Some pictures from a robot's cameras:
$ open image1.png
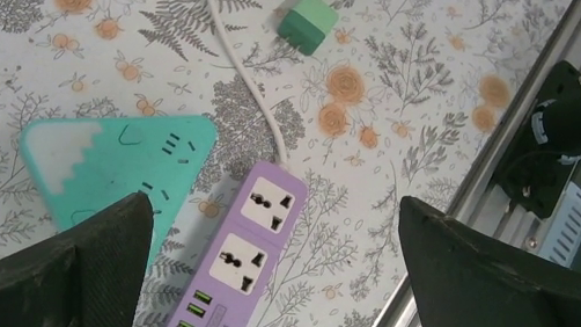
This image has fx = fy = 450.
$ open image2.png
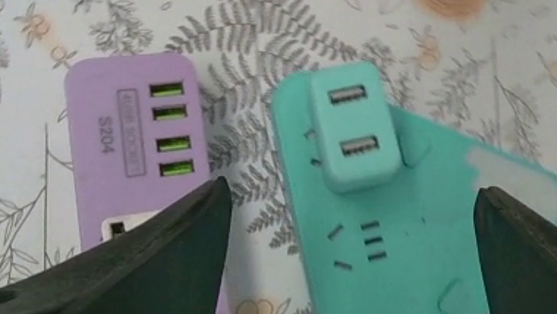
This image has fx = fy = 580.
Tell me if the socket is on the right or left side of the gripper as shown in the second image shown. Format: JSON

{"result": "right"}

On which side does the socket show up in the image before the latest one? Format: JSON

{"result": "left"}

